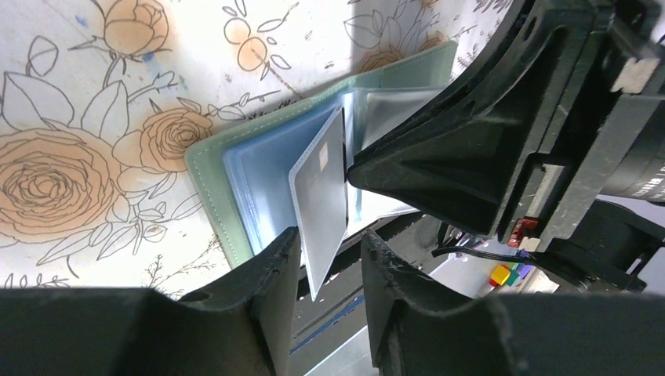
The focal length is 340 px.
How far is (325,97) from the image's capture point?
156 millimetres

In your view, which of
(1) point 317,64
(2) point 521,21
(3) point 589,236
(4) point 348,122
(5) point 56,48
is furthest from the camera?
(3) point 589,236

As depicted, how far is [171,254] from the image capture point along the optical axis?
15.0 centimetres

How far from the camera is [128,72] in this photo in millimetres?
103

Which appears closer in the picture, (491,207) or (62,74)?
(62,74)

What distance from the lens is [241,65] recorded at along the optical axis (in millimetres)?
126

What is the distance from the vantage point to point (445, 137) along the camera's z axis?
0.463 ft

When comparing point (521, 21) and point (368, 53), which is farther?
point (368, 53)

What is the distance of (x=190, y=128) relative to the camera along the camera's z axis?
125 millimetres

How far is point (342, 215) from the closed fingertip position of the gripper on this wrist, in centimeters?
6.1

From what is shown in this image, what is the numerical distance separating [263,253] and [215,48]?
0.07 metres

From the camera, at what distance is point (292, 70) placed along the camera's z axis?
0.462 feet

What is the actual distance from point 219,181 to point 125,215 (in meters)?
0.04

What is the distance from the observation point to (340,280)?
0.882ft

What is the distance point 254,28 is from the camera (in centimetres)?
12.2

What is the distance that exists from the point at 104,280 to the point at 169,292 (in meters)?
0.03

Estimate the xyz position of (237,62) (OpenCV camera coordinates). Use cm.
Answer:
(-3.6, -4.8, 12.4)

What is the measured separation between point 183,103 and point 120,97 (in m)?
0.02

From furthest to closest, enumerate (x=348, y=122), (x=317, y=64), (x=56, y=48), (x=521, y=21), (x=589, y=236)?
(x=589, y=236), (x=348, y=122), (x=317, y=64), (x=521, y=21), (x=56, y=48)

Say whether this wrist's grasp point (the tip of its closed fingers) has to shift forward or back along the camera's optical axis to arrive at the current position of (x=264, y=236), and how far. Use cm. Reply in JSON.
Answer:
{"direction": "forward", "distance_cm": 2.3}

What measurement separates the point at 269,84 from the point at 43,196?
8.6 centimetres

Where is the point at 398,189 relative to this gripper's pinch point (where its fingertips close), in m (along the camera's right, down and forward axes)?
(0.035, -0.020, 0.024)

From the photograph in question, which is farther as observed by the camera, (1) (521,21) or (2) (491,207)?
(2) (491,207)

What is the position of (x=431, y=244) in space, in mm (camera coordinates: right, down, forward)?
(103, 56, 357)

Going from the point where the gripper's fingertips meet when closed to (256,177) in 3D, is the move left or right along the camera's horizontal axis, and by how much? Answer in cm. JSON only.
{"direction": "left", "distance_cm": 3.2}

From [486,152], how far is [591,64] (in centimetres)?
4.9

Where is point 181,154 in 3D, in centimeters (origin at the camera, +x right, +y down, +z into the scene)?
(-5.8, -1.4, 12.9)
